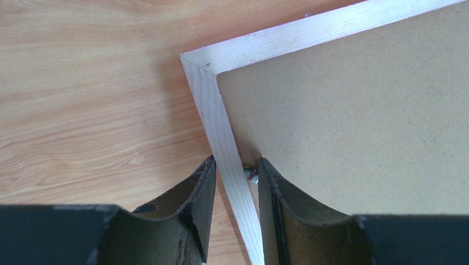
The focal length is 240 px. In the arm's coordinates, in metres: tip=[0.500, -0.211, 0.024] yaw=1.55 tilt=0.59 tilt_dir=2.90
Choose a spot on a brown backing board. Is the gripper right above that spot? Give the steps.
Brown backing board: at (347, 109)
Going straight down, the gripper lands at: (234, 157)
Gap right in the image ≈ 0.072 m
Gap up in the image ≈ 0.033 m
Image right, in the arm's axes = (cos(yaw), sin(yaw)) = (cos(1.55), sin(1.55)) = (0.021, 1.000)
Image up, in the arm's axes = (-sin(yaw), cos(yaw)) = (-1.000, 0.021)
Move = gap right * image right + gap up * image up = 0.072 * (0.021, 1.000) + 0.033 * (-1.000, 0.021) = (-0.031, 0.073) m
New position = tip + move = (0.500, -0.211) + (-0.031, 0.073) = (0.469, -0.138) m
Distance to move = sqrt((-0.031)^2 + 0.073^2) = 0.079 m
Lined up (within 0.02 m)? 0.079 >= 0.02, so no
